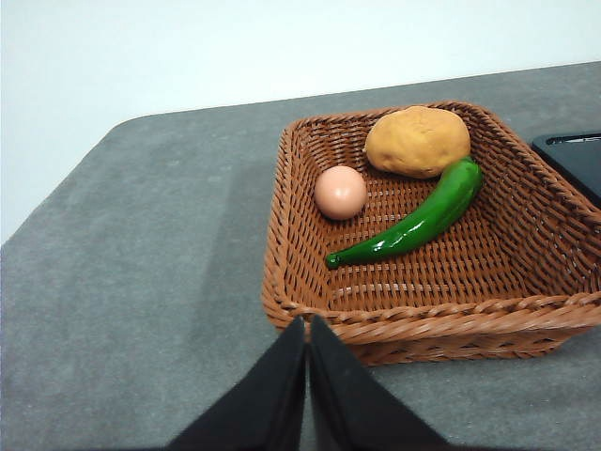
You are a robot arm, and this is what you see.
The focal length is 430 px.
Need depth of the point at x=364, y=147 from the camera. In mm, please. 402 millimetres, roughly.
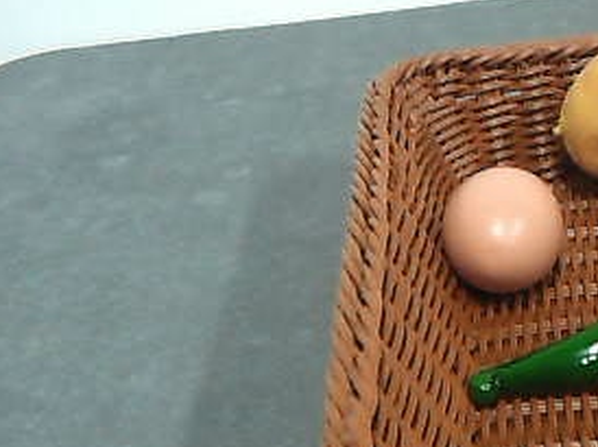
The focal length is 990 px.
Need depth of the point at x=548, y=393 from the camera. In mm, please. 297 millimetres, roughly.
